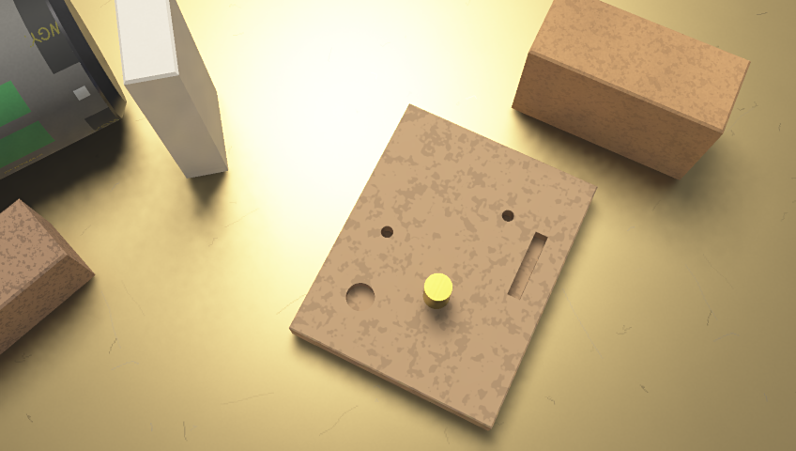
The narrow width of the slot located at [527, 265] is 0.5 cm.
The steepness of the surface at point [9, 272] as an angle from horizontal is 0°.
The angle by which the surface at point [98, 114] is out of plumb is 3°.
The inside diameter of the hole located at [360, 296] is 1.0 cm.
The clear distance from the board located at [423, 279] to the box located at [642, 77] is 1.9 cm.
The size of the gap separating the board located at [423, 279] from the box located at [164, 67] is 4.9 cm.
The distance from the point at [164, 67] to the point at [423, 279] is 10.6 cm.
